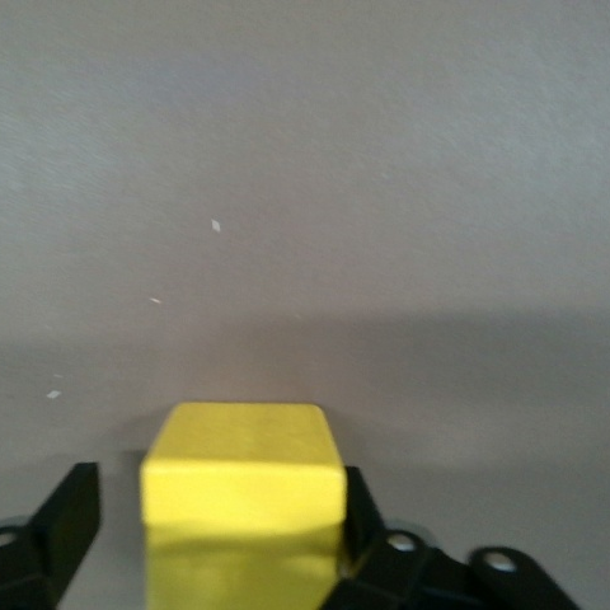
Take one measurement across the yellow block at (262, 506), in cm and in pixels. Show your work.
Physical size ≈ 4.9 cm
Endpoints: (142, 506), (343, 506)
Size in the image = 343 - 142 = 201 px
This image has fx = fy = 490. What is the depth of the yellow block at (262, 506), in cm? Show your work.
Distance = focal length × physical size / size in the image = 490 × 4.9 / 201 = 11.9 cm
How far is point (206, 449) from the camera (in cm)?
12.6
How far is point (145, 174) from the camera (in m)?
0.15
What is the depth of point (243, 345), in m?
0.16
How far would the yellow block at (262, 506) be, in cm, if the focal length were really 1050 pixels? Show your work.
Distance = focal length × physical size / size in the image = 1050 × 4.9 / 201 = 25.6 cm
